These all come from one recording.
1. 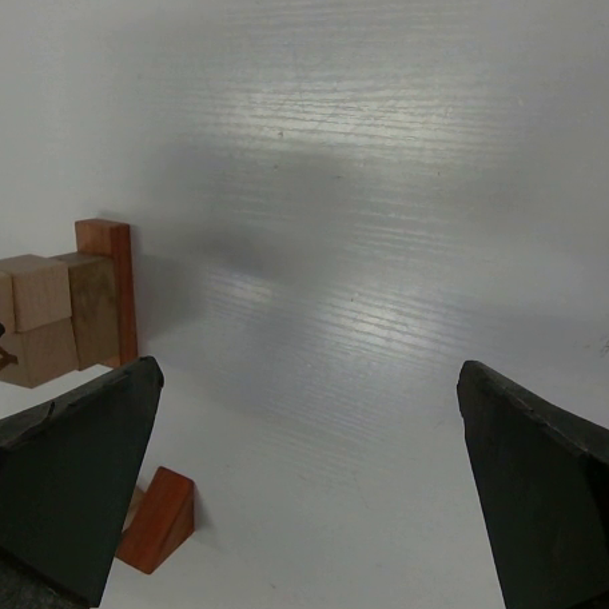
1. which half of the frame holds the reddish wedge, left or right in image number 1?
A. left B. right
A. left
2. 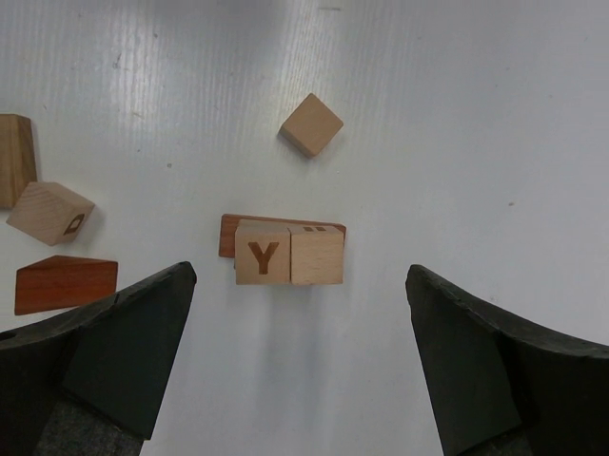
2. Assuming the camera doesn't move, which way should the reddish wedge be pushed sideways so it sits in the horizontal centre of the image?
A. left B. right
B. right
